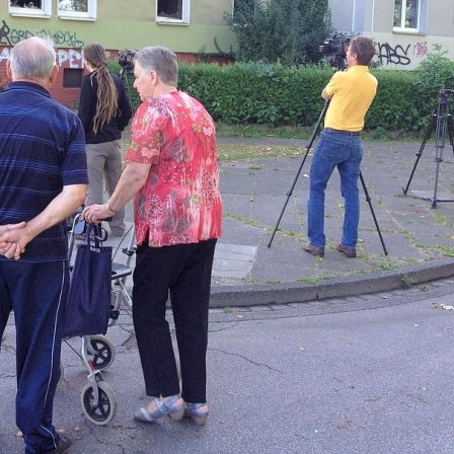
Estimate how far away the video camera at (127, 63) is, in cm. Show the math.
Opposite edges: (127, 49), (123, 74)
Actual span ~ 23.4 cm
Span in pixels = sqrt((127 - 123)**2 + (74 - 49)**2) = 25 px
Focal length ~ 740 px
Depth = focal length * actual span / span in pixels = 740 * 23.4 / 25 = 692.6 cm
